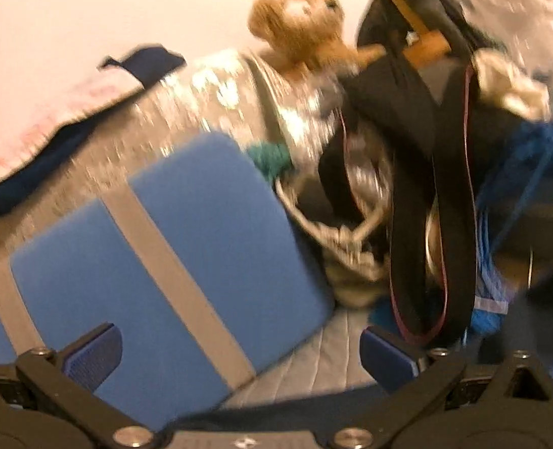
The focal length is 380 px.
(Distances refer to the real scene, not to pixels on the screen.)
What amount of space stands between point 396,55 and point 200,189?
37.6cm

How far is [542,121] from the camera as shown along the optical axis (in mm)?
362

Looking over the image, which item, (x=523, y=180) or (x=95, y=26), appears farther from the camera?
(x=95, y=26)

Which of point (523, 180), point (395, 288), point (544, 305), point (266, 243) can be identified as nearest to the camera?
point (544, 305)

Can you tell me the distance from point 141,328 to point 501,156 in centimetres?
48.7

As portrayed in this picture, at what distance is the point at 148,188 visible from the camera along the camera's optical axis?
1.580 ft

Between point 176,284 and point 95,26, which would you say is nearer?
point 176,284

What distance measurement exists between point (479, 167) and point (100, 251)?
0.481 meters

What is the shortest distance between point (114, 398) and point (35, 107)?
0.591 metres

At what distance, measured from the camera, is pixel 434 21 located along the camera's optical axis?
0.683 m

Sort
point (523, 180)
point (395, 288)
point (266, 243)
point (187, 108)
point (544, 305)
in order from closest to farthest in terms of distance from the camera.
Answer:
point (544, 305)
point (523, 180)
point (395, 288)
point (266, 243)
point (187, 108)

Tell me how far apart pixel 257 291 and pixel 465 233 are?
27.5 cm

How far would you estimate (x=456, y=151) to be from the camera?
1.364ft

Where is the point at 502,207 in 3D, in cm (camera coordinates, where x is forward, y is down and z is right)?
(39.5, -2.2, 27.3)

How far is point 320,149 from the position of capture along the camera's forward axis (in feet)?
1.705

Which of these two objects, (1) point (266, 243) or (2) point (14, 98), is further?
(2) point (14, 98)

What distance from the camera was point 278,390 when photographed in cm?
45.0

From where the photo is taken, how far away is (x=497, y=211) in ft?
1.316

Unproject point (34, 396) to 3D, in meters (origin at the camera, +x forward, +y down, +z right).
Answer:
(0.070, 0.041, -0.058)

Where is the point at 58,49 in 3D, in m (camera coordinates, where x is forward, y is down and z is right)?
(0.635, -0.377, -0.449)

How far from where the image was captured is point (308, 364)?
1.577 feet

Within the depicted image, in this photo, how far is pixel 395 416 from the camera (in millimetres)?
63

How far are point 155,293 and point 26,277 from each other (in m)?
0.179
